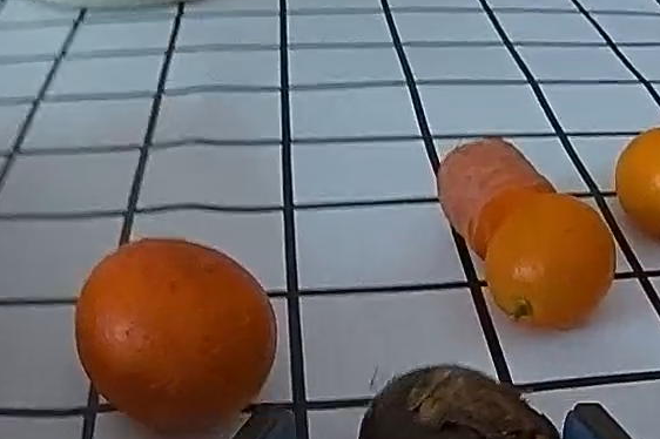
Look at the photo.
Exceeds 1 inch in width: the large orange at pixel (179, 333)? Answer in JSON. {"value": true}
